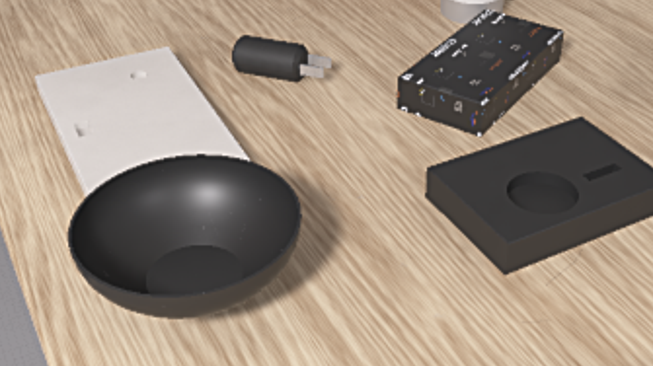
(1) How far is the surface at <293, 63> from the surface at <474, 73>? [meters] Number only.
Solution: 0.106
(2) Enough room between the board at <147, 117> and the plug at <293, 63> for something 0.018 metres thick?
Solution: Yes.
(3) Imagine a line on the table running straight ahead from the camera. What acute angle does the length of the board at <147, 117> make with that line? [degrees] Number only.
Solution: 24
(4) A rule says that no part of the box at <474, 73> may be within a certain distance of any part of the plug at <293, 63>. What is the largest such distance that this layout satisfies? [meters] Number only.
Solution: 0.048
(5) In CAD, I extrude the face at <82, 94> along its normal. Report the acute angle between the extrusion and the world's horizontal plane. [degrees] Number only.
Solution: 90
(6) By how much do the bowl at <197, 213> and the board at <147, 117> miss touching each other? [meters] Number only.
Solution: 0.014
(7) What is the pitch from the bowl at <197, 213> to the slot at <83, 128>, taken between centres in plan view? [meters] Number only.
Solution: 0.132
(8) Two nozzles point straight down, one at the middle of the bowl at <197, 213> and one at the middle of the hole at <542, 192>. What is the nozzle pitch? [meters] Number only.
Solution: 0.166
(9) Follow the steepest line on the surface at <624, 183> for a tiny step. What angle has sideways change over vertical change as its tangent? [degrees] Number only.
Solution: 89
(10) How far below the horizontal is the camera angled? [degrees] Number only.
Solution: 36
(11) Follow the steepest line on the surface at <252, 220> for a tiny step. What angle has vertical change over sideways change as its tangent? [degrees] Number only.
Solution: 41
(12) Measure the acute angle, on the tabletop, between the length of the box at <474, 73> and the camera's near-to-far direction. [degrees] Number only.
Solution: 37
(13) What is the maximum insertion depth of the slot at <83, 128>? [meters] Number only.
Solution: 0.004
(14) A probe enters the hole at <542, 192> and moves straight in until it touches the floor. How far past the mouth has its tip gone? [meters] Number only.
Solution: 0.007
